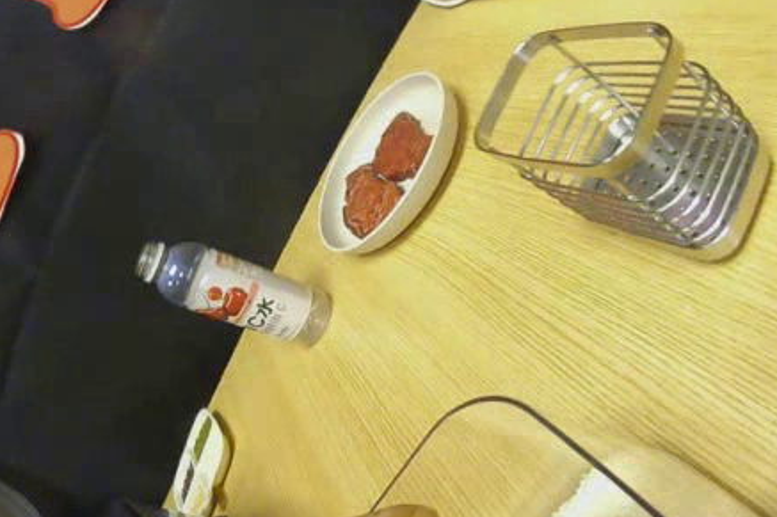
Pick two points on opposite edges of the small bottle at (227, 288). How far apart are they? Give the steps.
Real span ~ 18.0 cm
Edges: (139, 259), (323, 321)
Apparent span = sqrt((323 - 139)**2 + (321 - 259)**2) = 194 px
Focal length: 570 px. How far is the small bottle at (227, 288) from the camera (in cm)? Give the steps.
Depth = focal length * real span / apparent span = 570 * 18.0 / 194 = 52.9 cm
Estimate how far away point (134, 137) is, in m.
0.633
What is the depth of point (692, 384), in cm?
20.8
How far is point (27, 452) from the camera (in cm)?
77.9
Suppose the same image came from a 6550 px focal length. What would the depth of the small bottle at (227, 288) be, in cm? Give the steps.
Depth = focal length * real span / apparent span = 6550 * 18.0 / 194 = 607.7 cm
